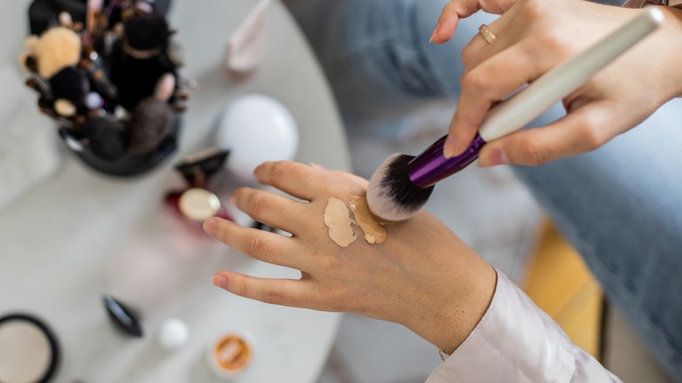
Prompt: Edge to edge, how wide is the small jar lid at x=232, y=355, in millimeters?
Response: approximately 43 mm

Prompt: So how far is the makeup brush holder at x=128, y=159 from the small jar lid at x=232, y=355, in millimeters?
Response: approximately 184 mm

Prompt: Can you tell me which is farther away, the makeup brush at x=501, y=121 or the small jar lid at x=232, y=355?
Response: the small jar lid

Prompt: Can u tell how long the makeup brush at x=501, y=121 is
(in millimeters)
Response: approximately 199 mm

